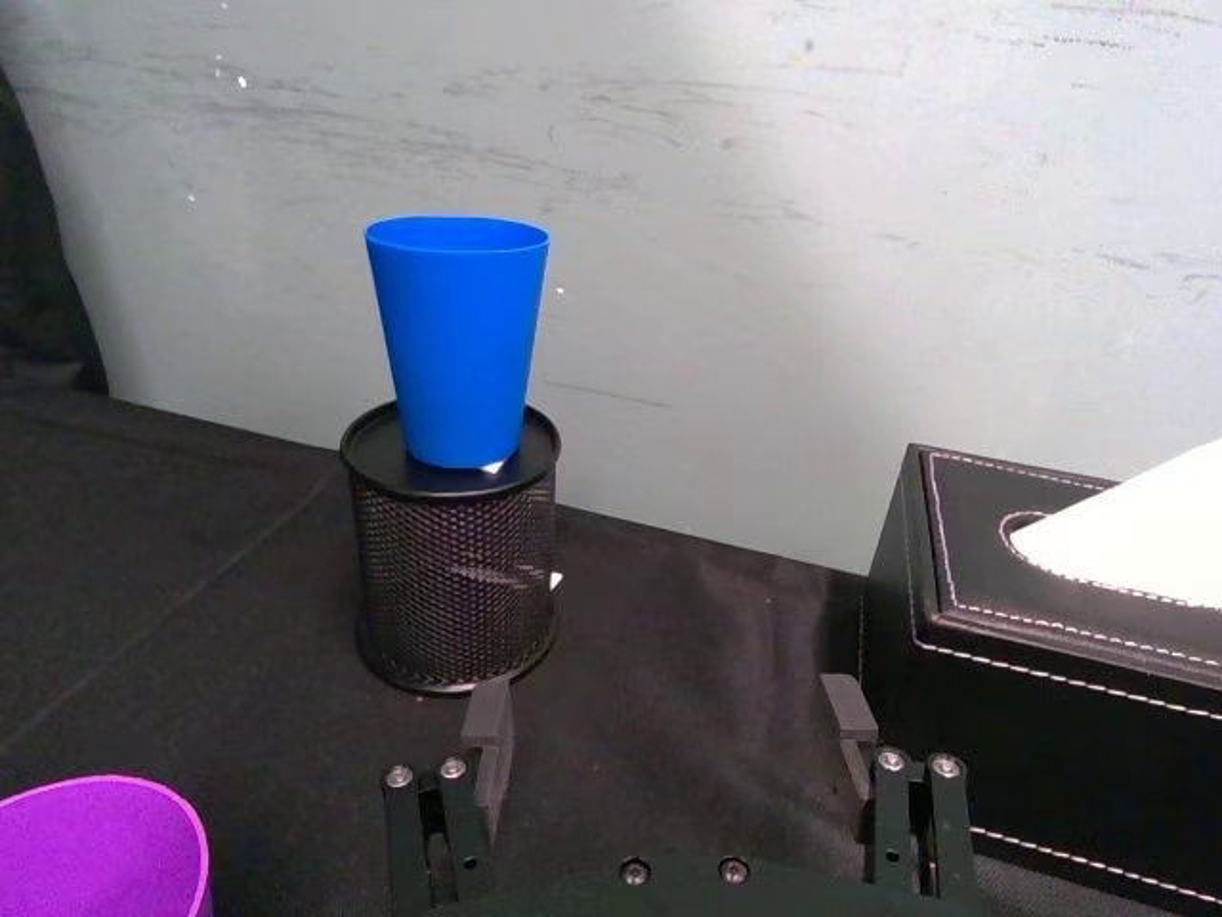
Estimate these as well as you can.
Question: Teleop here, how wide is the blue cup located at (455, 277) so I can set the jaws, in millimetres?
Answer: 50 millimeters

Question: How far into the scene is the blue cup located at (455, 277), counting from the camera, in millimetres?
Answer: 235 millimeters

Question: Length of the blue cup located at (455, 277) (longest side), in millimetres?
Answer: 95 millimeters

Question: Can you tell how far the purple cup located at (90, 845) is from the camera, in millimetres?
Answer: 213 millimeters

